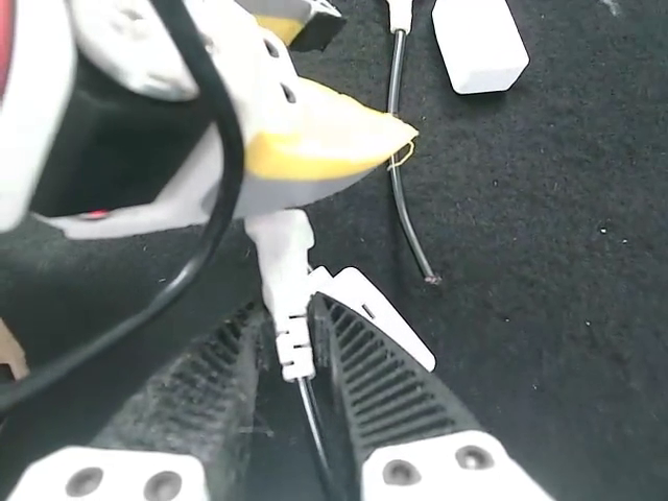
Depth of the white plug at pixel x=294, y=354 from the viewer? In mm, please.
That's 127 millimetres.
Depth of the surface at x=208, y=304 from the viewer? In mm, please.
That's 187 millimetres.
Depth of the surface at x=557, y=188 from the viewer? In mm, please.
That's 219 millimetres.
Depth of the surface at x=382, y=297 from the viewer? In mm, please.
That's 178 millimetres.
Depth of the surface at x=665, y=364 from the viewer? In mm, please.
That's 204 millimetres.
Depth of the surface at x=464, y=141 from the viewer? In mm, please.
That's 219 millimetres.
